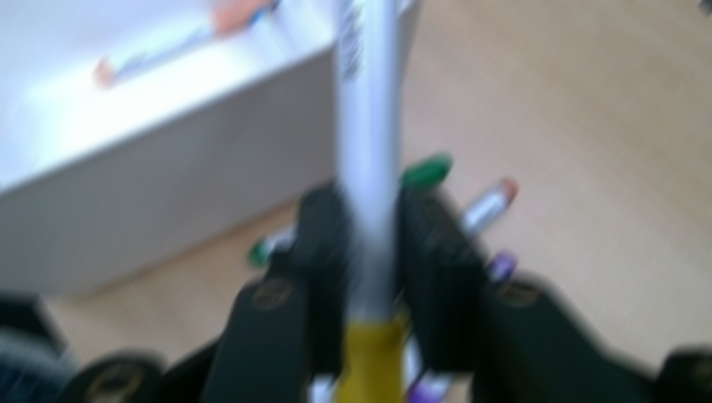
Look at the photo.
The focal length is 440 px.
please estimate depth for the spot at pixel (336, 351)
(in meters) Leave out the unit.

0.075

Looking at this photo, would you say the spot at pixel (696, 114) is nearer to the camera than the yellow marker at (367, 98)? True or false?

false

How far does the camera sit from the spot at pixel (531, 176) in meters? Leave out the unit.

0.293

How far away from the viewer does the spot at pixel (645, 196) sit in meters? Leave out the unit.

0.291

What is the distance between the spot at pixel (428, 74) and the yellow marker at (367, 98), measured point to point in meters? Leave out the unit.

0.239

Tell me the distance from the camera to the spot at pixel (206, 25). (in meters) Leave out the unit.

0.305

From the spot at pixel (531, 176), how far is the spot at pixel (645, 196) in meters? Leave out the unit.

0.072

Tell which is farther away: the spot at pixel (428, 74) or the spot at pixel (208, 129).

spot at pixel (428, 74)

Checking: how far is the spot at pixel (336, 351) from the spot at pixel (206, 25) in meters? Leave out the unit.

0.294

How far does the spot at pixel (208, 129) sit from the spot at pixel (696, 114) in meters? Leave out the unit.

0.327

